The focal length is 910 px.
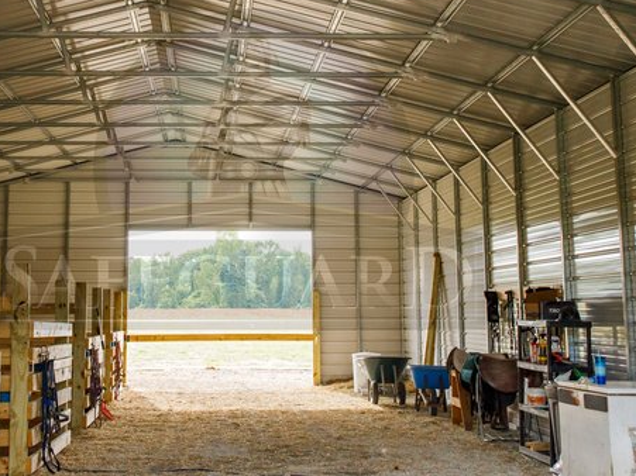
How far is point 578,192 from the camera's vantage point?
12261 mm

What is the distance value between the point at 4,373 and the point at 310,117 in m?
8.65

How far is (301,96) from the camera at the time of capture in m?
15.3

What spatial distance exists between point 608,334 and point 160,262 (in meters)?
34.2

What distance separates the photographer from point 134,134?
63.9 feet

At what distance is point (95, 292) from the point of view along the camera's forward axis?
48.8 ft

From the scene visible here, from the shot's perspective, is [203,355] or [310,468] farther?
[203,355]

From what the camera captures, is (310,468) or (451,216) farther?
(451,216)

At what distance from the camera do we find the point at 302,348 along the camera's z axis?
34.4 m

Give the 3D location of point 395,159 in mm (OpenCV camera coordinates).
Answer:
(1569, -1627, 18850)

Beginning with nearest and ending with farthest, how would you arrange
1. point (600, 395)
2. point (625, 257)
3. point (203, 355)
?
point (600, 395) → point (625, 257) → point (203, 355)

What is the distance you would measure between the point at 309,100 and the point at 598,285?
5835 mm

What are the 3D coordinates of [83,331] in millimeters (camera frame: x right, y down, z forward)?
(-3310, 1319, 12707)

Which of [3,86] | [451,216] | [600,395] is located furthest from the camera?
[451,216]

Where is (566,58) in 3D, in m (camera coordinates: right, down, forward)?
(2.91, -2.13, 10.89)

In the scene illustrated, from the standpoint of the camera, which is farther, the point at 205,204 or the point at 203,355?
the point at 203,355

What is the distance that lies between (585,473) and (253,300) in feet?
114

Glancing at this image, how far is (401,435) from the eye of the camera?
13262mm

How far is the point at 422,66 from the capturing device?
495 inches

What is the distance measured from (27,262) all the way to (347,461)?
1169 centimetres

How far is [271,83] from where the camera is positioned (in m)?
15.0

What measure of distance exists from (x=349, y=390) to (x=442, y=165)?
211 inches

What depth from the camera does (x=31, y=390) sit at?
31.7ft
